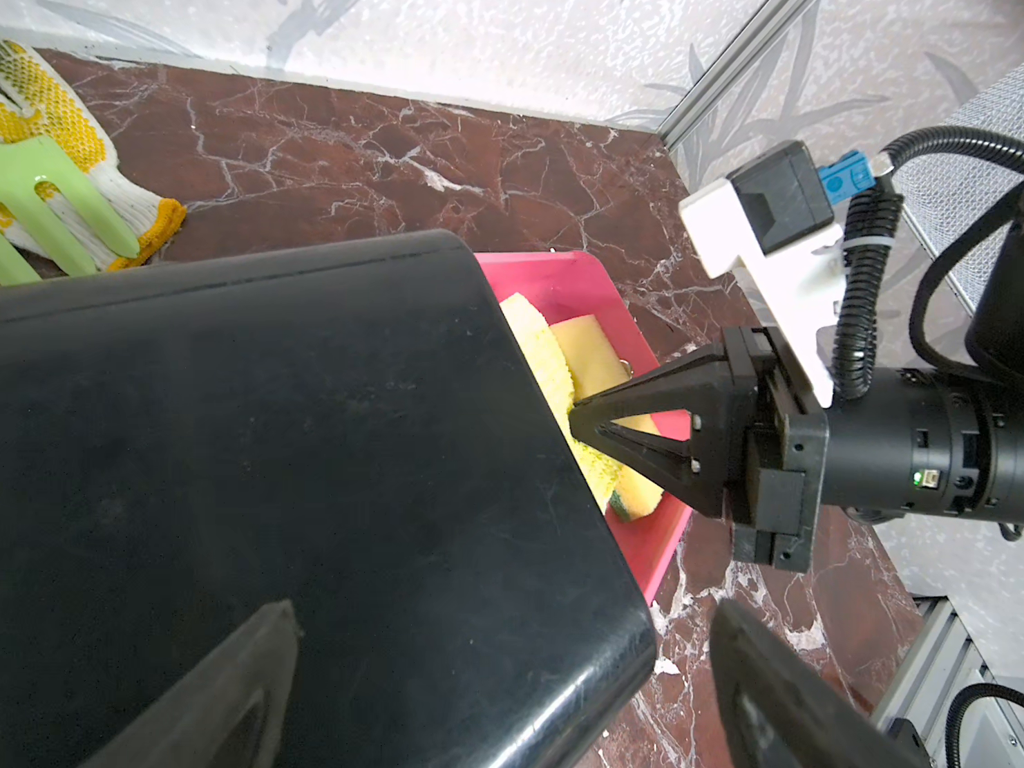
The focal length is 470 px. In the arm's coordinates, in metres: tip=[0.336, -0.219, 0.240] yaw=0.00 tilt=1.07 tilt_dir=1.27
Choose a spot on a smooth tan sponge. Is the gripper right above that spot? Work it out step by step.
Smooth tan sponge: at (586, 358)
Where the gripper would land: (427, 632)
Error right in the image ≈ 0.116 m
Error up in the image ≈ 0.144 m
Image right, in the arm's axes = (cos(yaw), sin(yaw)) = (cos(0.00), sin(0.00)) = (1.000, 0.000)
Image up, in the arm's axes = (-sin(yaw), cos(yaw)) = (0.000, 1.000)
Move = error right × image right + error up × image up = 0.116 × (1.000, 0.000) + 0.144 × (0.000, 1.000) = (0.116, 0.144) m
New position = tip + move = (0.336, -0.219) + (0.116, 0.144) = (0.452, -0.075) m
Distance to move = √(0.116² + 0.144²) = 0.185 m
Lined up (within 0.02 m)? 0.185 ≥ 0.02, so no
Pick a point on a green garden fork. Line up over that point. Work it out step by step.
Green garden fork: at (12, 193)
Where the gripper would land: (427, 632)
Error right in the image ≈ -0.215 m
Error up in the image ≈ 0.215 m
Image right, in the arm's axes = (cos(yaw), sin(yaw)) = (cos(0.00), sin(0.00)) = (1.000, 0.000)
Image up, in the arm's axes = (-sin(yaw), cos(yaw)) = (0.000, 1.000)
Move = error right × image right + error up × image up = -0.215 × (1.000, 0.000) + 0.215 × (0.000, 1.000) = (-0.215, 0.215) m
New position = tip + move = (0.336, -0.219) + (-0.215, 0.215) = (0.121, -0.004) m
Distance to move = √((-0.215)² + 0.215²) = 0.304 m
Lined up to begin with (within 0.02 m)? 0.304 ≥ 0.02, so no
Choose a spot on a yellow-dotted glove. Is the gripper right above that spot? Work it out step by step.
Yellow-dotted glove: at (55, 115)
Where the gripper would land: (427, 632)
Error right in the image ≈ -0.220 m
Error up in the image ≈ 0.282 m
Image right, in the arm's axes = (cos(yaw), sin(yaw)) = (cos(0.00), sin(0.00)) = (1.000, 0.000)
Image up, in the arm's axes = (-sin(yaw), cos(yaw)) = (0.000, 1.000)
Move = error right × image right + error up × image up = -0.220 × (1.000, 0.000) + 0.282 × (0.000, 1.000) = (-0.220, 0.282) m
New position = tip + move = (0.336, -0.219) + (-0.220, 0.282) = (0.116, 0.063) m
Distance to move = √((-0.220)² + 0.282²) = 0.358 m
Lined up (within 0.02 m)? 0.358 ≥ 0.02, so no
